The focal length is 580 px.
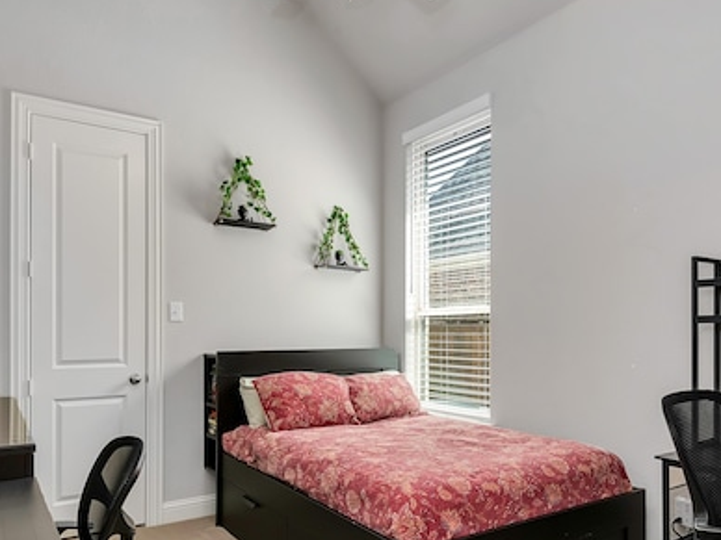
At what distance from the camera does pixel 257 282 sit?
156 inches

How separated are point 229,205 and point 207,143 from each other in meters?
0.43

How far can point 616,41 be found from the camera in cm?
299

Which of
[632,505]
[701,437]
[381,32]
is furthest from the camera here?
[381,32]

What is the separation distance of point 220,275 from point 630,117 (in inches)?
100

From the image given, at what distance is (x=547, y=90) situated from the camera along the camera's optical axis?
10.9 ft

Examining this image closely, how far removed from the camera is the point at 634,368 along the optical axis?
9.01ft

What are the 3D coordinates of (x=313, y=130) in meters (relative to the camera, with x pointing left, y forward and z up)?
(0.34, 4.32, 0.99)

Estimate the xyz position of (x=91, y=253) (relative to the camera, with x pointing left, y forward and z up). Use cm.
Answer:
(156, 347, 9)

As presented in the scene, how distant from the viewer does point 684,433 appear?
6.13 feet

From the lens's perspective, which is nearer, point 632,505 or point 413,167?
point 632,505

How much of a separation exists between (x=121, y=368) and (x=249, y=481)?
42.0 inches

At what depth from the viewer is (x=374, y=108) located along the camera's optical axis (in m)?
4.68

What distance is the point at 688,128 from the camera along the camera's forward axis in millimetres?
2652

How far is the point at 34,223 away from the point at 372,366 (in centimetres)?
229

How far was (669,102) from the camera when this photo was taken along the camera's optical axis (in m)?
2.73

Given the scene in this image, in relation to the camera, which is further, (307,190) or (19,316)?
(307,190)

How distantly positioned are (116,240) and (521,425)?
262 cm

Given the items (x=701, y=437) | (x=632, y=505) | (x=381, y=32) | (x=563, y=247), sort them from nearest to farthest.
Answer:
(x=701, y=437), (x=632, y=505), (x=563, y=247), (x=381, y=32)

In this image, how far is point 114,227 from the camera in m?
3.54

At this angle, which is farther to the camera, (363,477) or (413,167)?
(413,167)

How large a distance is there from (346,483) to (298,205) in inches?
92.6

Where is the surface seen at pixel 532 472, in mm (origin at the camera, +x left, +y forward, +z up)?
(-690, 2266, -814)
